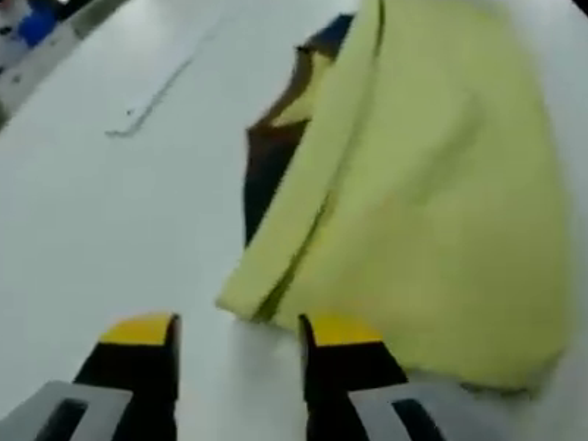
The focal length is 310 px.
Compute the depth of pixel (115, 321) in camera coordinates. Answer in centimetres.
Approximately 17.2 cm.
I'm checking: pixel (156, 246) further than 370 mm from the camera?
Nope.
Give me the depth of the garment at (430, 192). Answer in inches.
Approximately 6.6 in.
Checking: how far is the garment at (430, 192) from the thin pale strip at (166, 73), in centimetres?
Approximately 33.0 cm.
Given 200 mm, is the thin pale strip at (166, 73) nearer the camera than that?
Nope.
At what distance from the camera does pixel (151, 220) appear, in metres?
Approximately 0.210 m.
